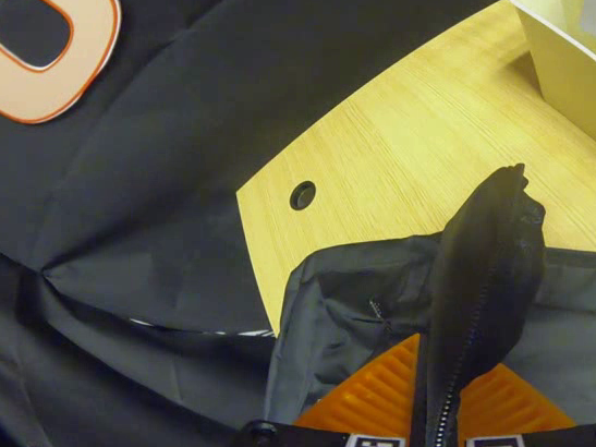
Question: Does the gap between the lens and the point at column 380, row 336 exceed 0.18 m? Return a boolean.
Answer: true

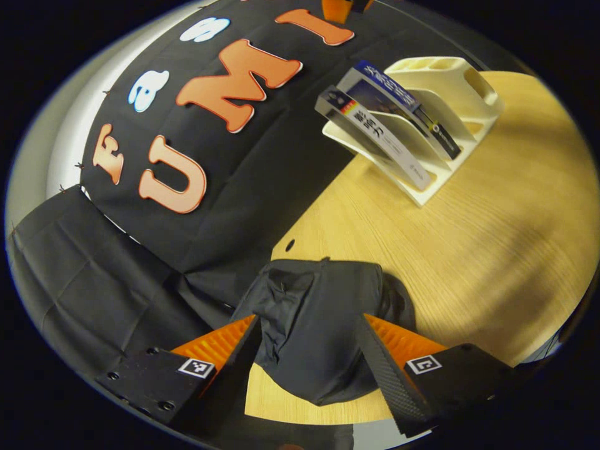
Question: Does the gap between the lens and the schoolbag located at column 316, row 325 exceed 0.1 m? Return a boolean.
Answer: true

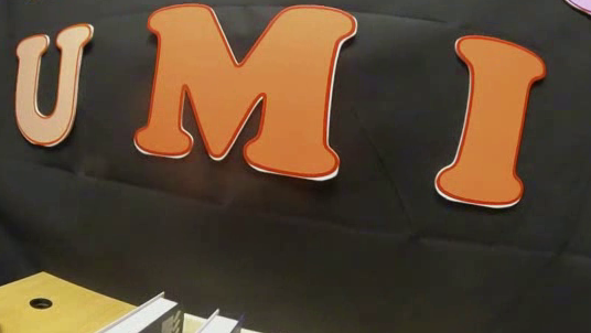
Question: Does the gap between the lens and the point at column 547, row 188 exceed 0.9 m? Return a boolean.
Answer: false

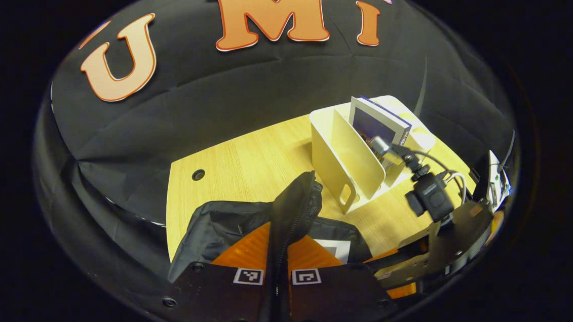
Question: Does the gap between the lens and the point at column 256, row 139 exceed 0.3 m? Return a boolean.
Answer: true

